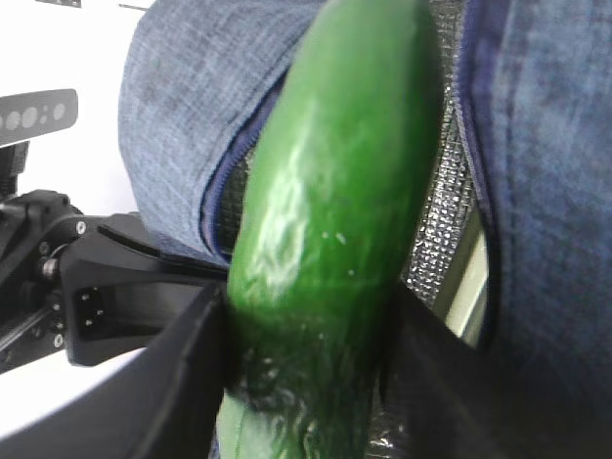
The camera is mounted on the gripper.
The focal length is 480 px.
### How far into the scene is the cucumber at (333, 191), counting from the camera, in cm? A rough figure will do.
Around 9 centimetres.

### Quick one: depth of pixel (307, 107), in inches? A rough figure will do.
Around 3 inches.

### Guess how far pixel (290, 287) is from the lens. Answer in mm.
Around 93 millimetres.

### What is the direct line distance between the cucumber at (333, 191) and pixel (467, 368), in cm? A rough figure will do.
Around 4 centimetres.

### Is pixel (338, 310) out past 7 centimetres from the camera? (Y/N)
Y.

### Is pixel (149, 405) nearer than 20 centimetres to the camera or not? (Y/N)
Y.

